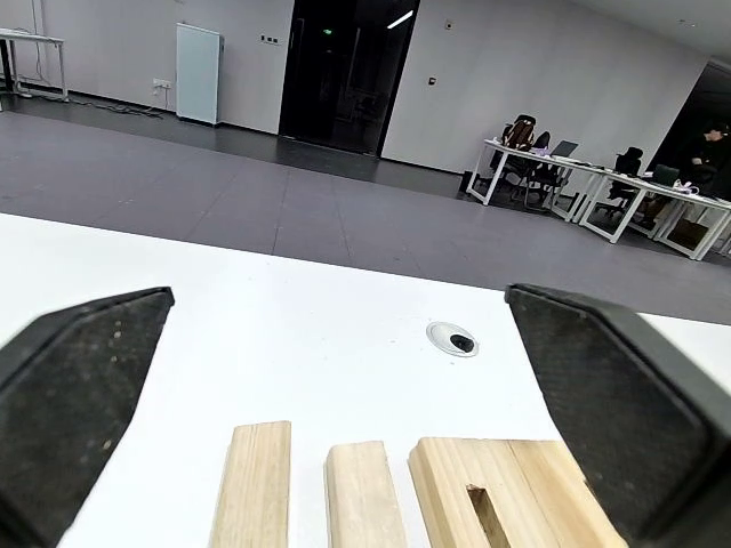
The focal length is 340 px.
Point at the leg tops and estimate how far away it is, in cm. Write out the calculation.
Pixel: (252, 492)
Endpoints: (220, 483), (289, 486)
Span in the image = sqrt((289 - 220)^2 + (486 - 483)^2) = 69 px
Physical span ≈ 3.9 cm
Distance = focal length * physical span / span in the image = 340 * 3.9 / 69 = 19.2 cm
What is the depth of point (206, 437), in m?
0.237
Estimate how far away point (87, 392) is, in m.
0.064
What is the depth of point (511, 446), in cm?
25.9
